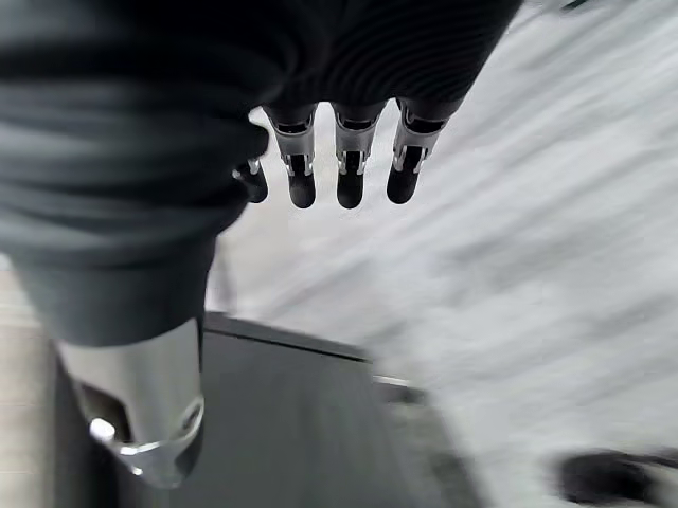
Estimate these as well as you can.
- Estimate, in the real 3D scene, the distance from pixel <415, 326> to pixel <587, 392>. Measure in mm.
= 285
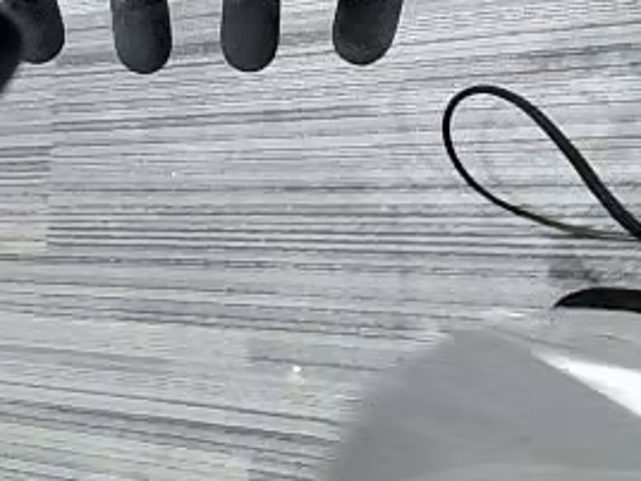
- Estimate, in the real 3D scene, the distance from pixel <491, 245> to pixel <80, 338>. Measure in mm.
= 400
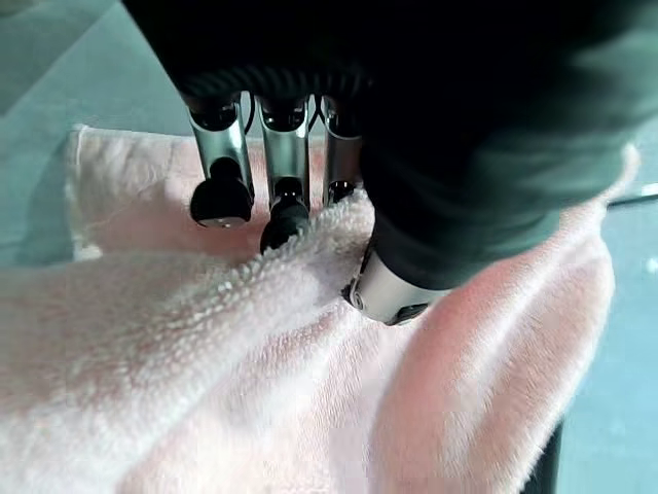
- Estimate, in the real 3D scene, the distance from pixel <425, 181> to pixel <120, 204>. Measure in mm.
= 241
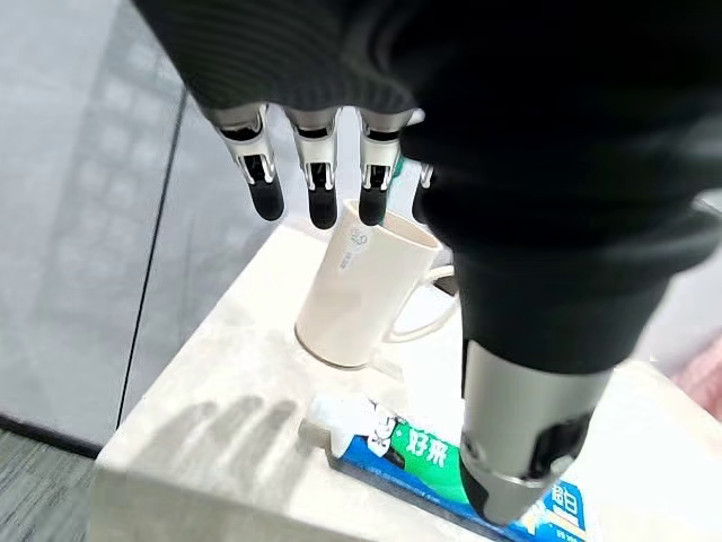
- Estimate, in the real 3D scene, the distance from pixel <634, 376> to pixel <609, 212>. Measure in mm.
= 704
